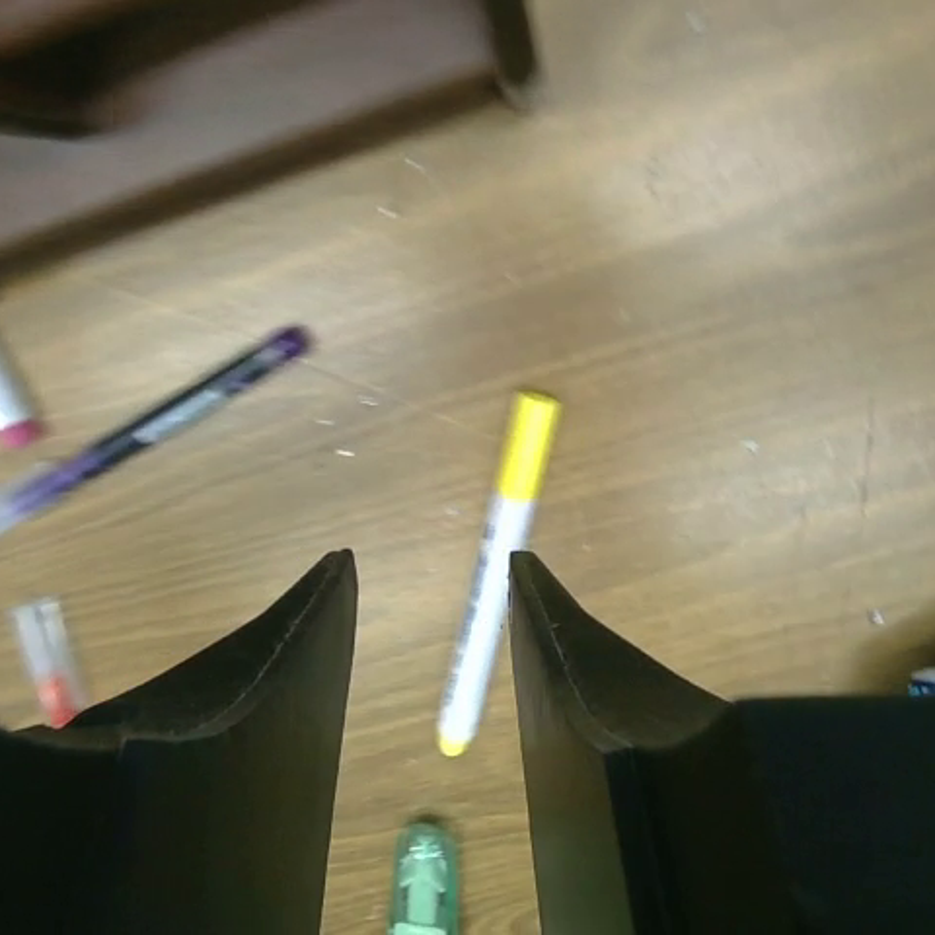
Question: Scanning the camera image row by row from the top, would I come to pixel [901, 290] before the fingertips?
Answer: yes

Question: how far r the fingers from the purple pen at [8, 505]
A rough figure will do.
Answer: 18 centimetres

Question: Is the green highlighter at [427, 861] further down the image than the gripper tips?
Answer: yes

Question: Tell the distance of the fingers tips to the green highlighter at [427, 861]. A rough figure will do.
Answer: 16 centimetres

